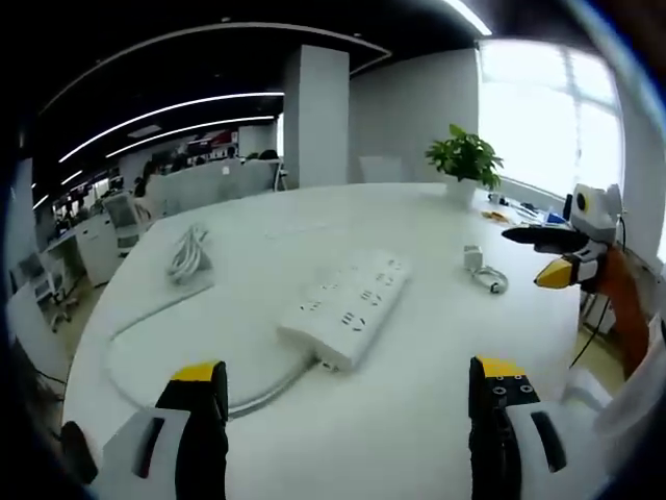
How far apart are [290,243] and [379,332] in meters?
0.275

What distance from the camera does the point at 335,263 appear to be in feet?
1.217

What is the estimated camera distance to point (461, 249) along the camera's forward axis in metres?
0.439

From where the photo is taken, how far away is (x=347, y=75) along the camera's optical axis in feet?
8.069

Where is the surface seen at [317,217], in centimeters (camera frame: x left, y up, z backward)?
(6.6, 11.6, -59.7)

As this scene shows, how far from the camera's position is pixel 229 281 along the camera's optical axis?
309mm

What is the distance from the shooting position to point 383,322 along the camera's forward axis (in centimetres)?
24.9

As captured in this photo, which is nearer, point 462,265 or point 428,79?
point 462,265

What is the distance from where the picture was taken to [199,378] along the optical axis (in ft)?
0.249

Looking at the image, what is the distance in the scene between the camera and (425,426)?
133 millimetres

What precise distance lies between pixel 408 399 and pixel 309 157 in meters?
3.056

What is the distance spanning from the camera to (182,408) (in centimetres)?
5.3

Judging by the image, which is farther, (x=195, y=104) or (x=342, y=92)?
(x=195, y=104)

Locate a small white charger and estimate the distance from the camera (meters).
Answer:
(472, 255), 0.348 meters

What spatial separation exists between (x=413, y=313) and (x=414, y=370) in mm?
88

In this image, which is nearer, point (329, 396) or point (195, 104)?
point (329, 396)

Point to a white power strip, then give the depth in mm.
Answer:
(348, 309), 225 mm

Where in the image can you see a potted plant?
(465,167)

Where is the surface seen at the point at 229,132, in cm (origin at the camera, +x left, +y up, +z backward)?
(269.2, 302.8, -413.9)

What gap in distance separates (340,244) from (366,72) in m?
3.681

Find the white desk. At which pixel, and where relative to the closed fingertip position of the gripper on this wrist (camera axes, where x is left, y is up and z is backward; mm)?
(417, 417), offset (-66, -82, -18)
